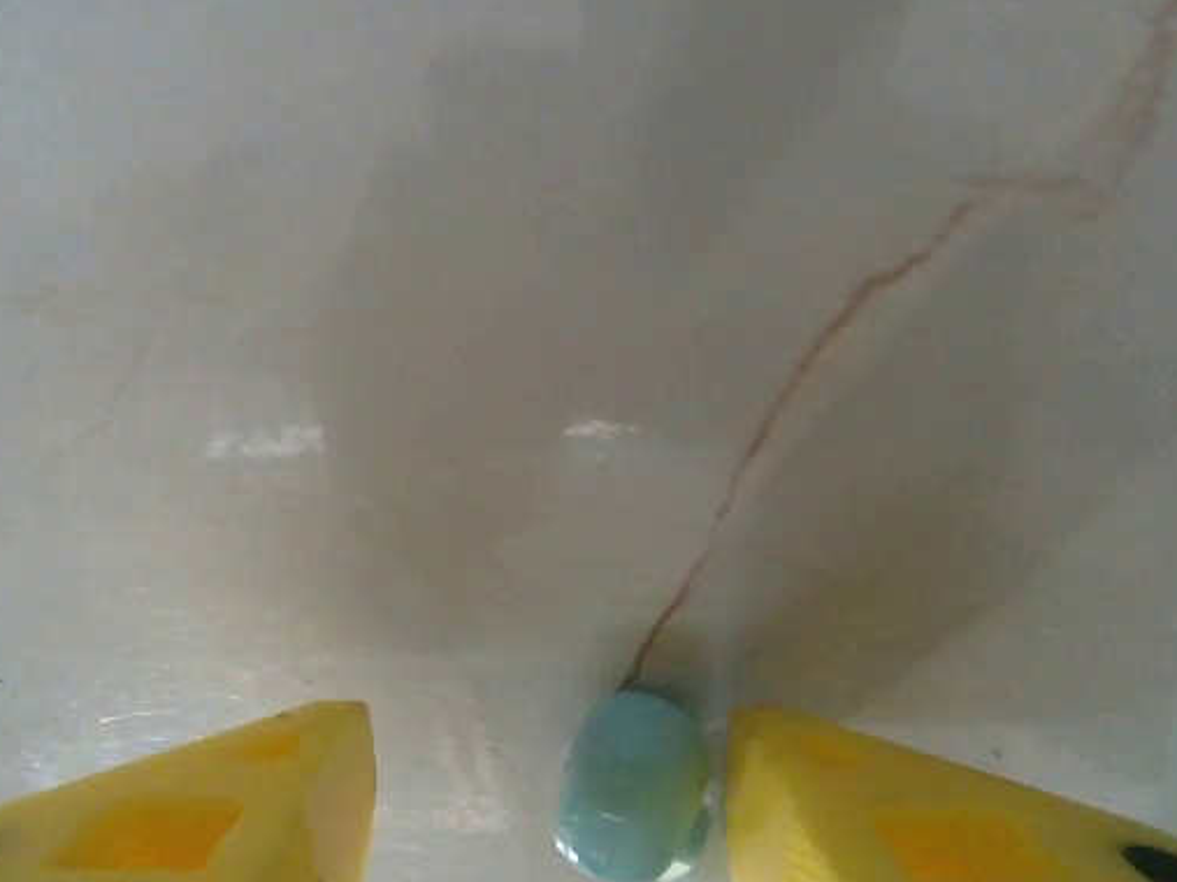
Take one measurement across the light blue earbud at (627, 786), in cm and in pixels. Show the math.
Actual span ≈ 1.4 cm
Endpoints: (565, 777), (708, 798)
Span in pixels = √((708 - 565)² + (798 - 777)²) = 145 px
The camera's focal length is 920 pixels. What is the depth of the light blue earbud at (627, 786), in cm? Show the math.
Distance from the camera = focal length × actual span / span in pixels = 920 × 1.4 / 145 = 8.9 cm
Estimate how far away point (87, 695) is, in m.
0.11
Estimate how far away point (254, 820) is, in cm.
6.7
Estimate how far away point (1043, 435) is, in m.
0.07
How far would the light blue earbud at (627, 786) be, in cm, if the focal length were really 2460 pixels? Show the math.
Distance from the camera = focal length × actual span / span in pixels = 2460 × 1.4 / 145 = 23.8 cm
